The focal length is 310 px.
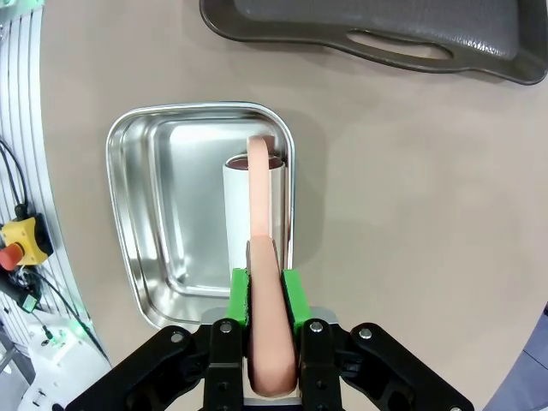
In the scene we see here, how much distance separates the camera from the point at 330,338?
0.323 ft

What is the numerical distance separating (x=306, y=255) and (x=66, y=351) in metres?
0.563

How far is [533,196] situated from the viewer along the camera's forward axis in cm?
24.0

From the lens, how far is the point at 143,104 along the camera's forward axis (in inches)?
9.16

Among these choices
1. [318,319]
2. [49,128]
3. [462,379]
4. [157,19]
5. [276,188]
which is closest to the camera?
[318,319]

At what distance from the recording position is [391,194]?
25.0 cm

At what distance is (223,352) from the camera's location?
9.1 cm

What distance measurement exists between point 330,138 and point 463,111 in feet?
0.395

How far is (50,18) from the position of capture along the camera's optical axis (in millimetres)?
200

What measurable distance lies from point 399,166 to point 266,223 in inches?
5.34

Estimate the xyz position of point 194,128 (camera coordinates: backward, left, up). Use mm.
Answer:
(-237, 64, 66)

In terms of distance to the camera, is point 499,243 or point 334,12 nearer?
point 334,12

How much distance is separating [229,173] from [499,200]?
0.252 metres

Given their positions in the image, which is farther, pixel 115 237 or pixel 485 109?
pixel 115 237

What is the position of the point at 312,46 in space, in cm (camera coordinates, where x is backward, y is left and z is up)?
(-21.1, -2.9, 12.4)

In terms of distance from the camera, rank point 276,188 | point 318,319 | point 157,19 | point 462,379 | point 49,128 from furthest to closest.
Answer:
point 462,379, point 49,128, point 157,19, point 276,188, point 318,319

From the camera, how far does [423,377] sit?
79 mm

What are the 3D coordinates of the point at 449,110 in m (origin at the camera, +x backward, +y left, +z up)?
(-0.221, -0.145, 0.083)

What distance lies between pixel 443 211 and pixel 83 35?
36.5cm

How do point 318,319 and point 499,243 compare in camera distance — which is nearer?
point 318,319

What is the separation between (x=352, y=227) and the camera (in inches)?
10.32

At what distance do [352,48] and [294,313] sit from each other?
0.551ft

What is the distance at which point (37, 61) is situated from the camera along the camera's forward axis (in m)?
0.342
